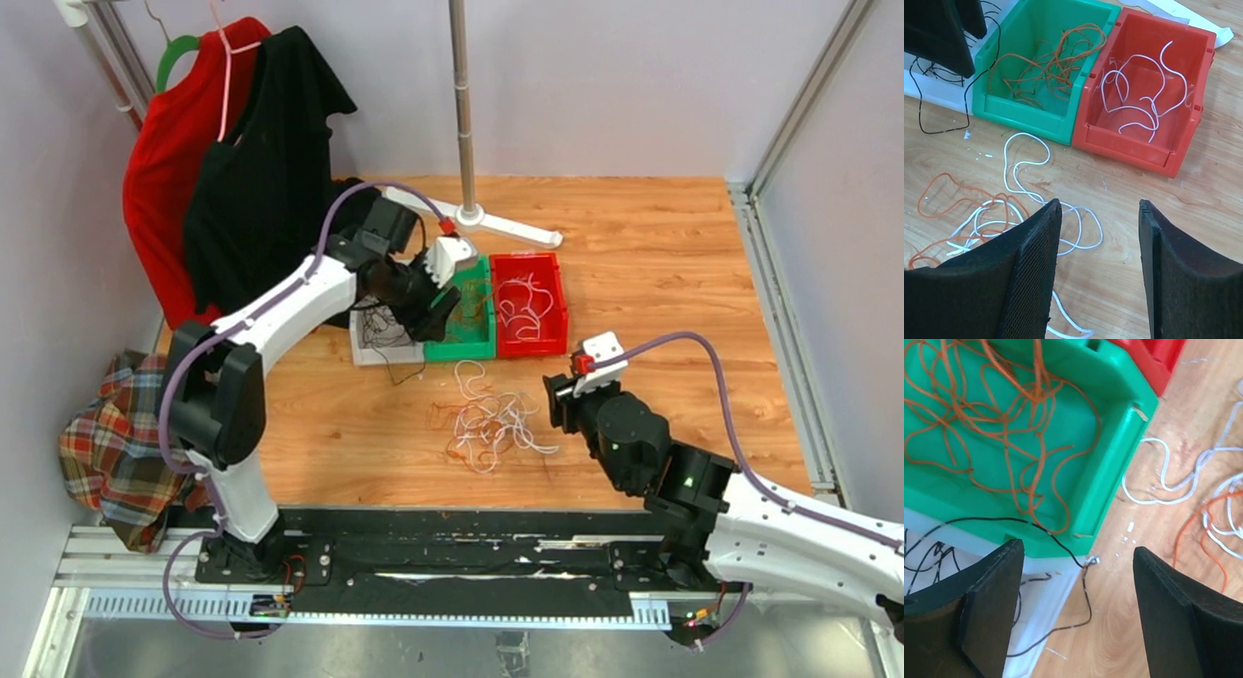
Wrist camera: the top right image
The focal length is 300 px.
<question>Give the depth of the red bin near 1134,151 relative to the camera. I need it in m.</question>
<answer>The red bin near 1134,151 sits about 0.324 metres away.</answer>
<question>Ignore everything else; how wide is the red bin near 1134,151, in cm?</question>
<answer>I'd estimate 12.1 centimetres.</answer>
